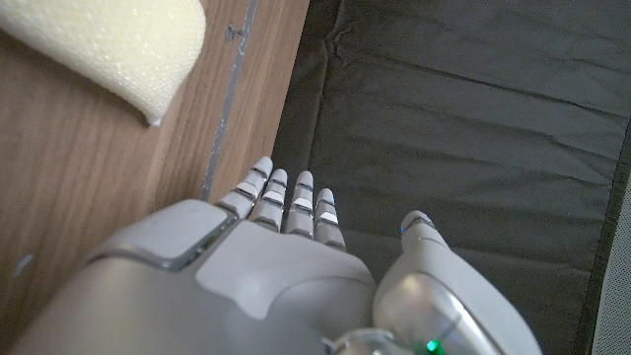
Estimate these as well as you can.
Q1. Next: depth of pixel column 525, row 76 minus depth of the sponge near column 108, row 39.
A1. Close to 382 millimetres.

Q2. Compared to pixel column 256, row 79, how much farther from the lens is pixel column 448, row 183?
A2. Close to 180 millimetres.

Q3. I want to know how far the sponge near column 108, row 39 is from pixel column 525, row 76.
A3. Estimated: 671 millimetres.

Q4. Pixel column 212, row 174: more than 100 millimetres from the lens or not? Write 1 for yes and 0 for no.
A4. 1

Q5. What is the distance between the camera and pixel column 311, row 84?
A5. The depth is 455 millimetres.

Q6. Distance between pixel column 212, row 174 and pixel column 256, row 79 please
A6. Straight line: 140 millimetres.

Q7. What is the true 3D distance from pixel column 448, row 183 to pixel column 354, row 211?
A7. Roughly 213 millimetres.

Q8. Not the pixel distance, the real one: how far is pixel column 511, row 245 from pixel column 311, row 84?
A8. Somewhere around 556 millimetres.

